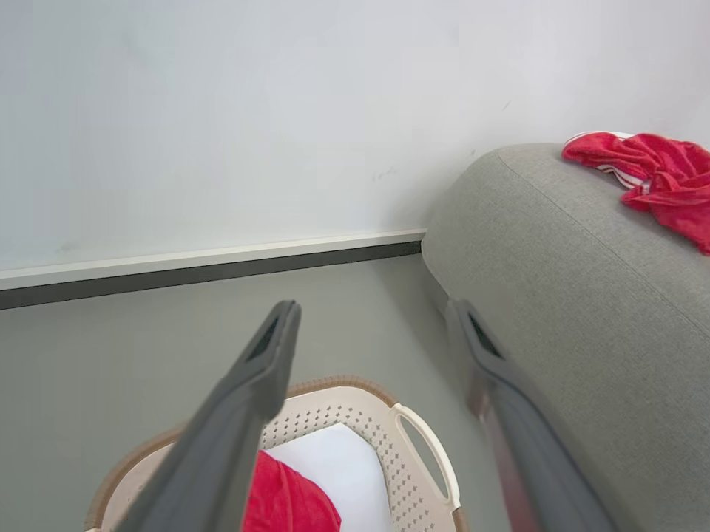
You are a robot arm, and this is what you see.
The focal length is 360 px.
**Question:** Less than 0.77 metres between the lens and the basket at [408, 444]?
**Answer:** yes

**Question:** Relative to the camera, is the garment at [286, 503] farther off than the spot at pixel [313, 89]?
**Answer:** no

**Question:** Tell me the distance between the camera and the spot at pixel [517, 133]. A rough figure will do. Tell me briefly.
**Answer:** Looks like 0.72 metres.

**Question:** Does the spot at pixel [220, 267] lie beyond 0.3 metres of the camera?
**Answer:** yes

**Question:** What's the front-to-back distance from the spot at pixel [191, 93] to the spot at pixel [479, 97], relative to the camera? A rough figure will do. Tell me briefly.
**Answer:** Roughly 0.18 metres.

